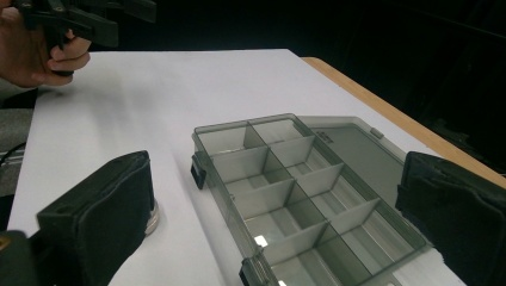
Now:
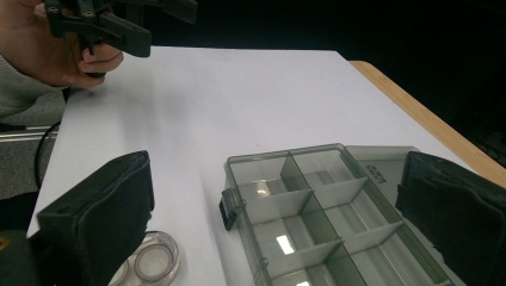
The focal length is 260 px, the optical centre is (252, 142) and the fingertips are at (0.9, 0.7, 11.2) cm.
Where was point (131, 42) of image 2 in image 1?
[101, 33]
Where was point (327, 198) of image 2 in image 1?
[285, 156]
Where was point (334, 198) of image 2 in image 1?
[291, 157]
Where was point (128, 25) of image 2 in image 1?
[97, 18]
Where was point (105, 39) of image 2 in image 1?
[76, 31]
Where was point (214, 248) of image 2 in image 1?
[189, 205]
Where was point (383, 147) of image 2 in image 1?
[331, 117]
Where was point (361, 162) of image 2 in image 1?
[312, 129]
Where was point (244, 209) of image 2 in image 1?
[212, 165]
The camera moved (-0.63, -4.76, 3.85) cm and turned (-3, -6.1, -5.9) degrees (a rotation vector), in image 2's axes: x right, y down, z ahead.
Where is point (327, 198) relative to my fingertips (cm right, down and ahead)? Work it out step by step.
Same point in image 1: (285, 156)
Lens distortion: small
Corrected for the turn = (285, 156) rotated by (3, 6.1, 5.9) degrees = (313, 147)
Parallax in y = 147 − 198 = -51 px
Pixels from centre = 147 − 142 = 5 px
Depth = (focal length × move down − pixels from centre × move ahead) ÷ parallax = (260 × (-4.76) − 5 × 3.85) ÷ (-51) = (-1237.6 − 19.25) ÷ (-51) = -1256.85 ÷ (-51) = 24.6 cm
Right of the camera = (x − centre x) × depth ÷ focal length = (327 − 252) × 24.6 ÷ 260 = 7.1 cm
Down from the camera = (y − centre y) × depth ÷ focal length = (198 − 142) × 24.6 ÷ 260 = 5.3 cm
Offset = (right, down, depth) − fingertips = (7.1, 5.3, 24.6) − (0.9, 0.7, 11.2) = (6.2, 4.6, 13.4) cm
Between the fingers? no
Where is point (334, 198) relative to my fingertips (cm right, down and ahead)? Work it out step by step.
Same point in image 1: (291, 157)
Lens distortion: small
Corrected for the turn = (291, 157) rotated by (3, 6.1, 5.9) degrees = (319, 149)
Parallax in y = 149 − 198 = -49 px
Pixels from centre = 149 − 142 = 7 px
Depth = (focal length × move down − pixels from centre × move ahead) ÷ parallax = (260 × (-4.76) − 7 × 3.85) ÷ (-49) = (-1237.6 − 26.95) ÷ (-49) = -1264.55 ÷ (-49) = 25.8 cm
Right of the camera = (x − centre x) × depth ÷ focal length = (334 − 252) × 25.8 ÷ 260 = 8.1 cm
Down from the camera = (y − centre y) × depth ÷ focal length = (198 − 142) × 25.8 ÷ 260 = 5.6 cm
Offset = (right, down, depth) − fingertips = (8.1, 5.6, 25.8) − (0.9, 0.7, 11.2) = (7.2, 4.9, 14.6) cm
Between the fingers? no
